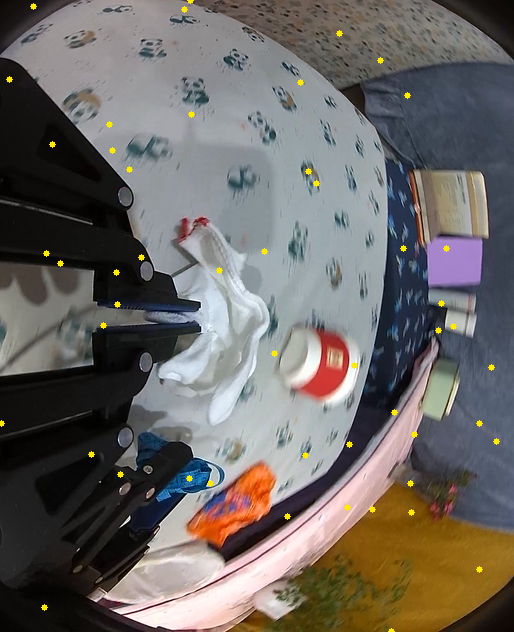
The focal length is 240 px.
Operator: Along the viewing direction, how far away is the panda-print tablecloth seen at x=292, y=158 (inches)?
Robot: 8.1
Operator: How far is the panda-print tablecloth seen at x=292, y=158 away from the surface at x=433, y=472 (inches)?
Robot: 52.6
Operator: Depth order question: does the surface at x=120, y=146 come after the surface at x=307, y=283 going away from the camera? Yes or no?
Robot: no
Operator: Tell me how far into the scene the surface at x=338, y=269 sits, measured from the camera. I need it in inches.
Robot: 11.0
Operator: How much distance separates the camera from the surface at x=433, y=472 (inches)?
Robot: 29.7
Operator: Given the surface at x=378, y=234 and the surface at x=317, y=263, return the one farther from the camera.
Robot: surface at x=378, y=234
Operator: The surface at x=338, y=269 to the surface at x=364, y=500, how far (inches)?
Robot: 35.4
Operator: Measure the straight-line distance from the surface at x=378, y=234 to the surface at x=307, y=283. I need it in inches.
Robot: 7.7
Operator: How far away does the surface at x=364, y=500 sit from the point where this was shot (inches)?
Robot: 26.0
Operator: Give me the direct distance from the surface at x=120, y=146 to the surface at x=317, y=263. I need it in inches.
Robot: 8.6
